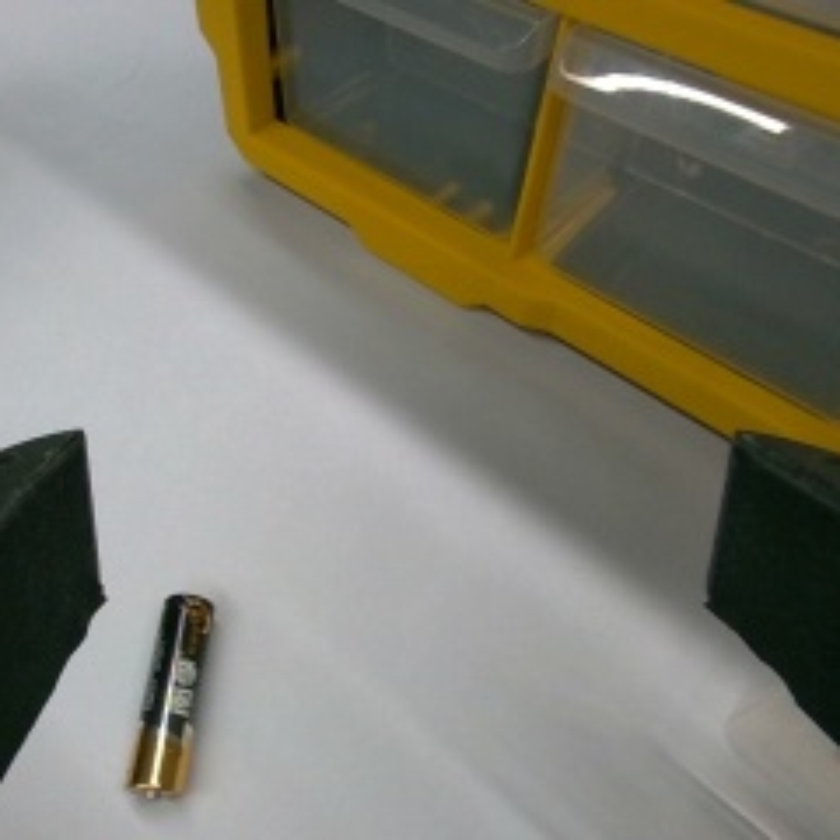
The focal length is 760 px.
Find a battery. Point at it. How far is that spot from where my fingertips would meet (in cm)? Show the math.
Where the fingertips would meet: pixel (394, 478), depth ≈ 11.2 cm
Battery: pixel (173, 694), depth ≈ 18.8 cm
Ahead = object depth - fingertip depth = 18.8 - 11.2 = 7.6 cm
Right of the fingertips ≈ -4.9 cm
Down from the fingertips ≈ 5.9 cm
Straight-line distance = √(ahead² + right² + down²) = √(7.6² + (-4.9)² + 5.9²) = 10.8 cm
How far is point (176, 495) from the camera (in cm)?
23.5
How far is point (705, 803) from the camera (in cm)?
18.2
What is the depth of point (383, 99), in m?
0.26
